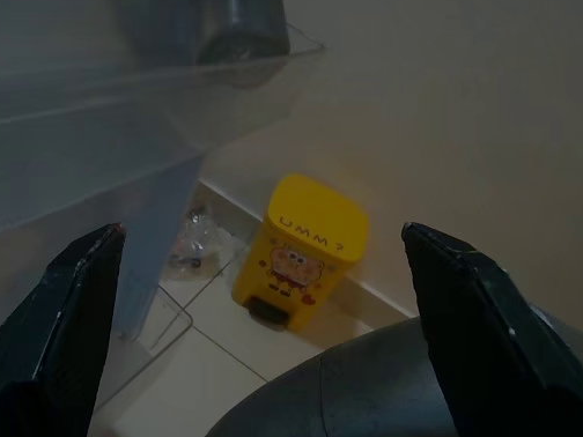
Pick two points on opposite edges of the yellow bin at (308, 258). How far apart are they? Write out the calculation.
Actual size ~ 20.3 cm
Opposite edges: (256, 236), (346, 274)
Size in the image = sqrt((346 - 256)**2 + (274 - 236)**2) = 98 px
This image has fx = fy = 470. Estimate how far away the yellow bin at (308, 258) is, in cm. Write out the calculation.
Distance = focal length * actual size / size in the image = 470 * 20.3 / 98 = 97.4 cm
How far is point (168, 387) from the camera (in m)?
0.879
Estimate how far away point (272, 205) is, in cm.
100.4
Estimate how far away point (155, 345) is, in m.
0.935
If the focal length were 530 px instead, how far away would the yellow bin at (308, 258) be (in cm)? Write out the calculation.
Distance = focal length * actual size / size in the image = 530 * 20.3 / 98 = 109.8 cm
